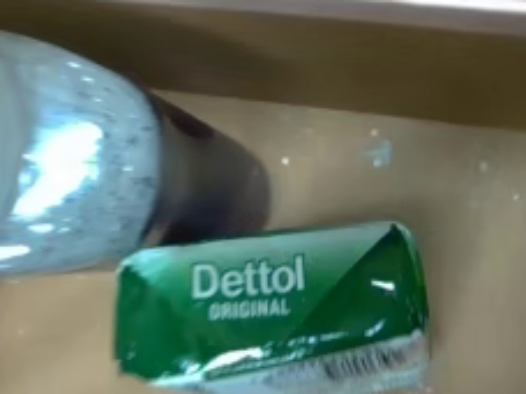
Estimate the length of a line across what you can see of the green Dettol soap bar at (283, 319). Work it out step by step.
Real size: about 5.8 cm
Edge pixels: (116, 340), (426, 302)
Size in pixels = sqrt((426 - 116)^2 + (340 - 302)^2) = 312 px
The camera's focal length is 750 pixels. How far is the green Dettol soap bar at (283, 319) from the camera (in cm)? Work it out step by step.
Distance = focal length * real size / size in pixels = 750 * 5.8 / 312 = 13.9 cm
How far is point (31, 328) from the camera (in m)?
0.242
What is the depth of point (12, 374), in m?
0.242
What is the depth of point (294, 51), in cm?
16.1
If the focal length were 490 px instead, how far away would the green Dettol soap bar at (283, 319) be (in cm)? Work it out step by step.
Distance = focal length * real size / size in pixels = 490 * 5.8 / 312 = 9.1 cm
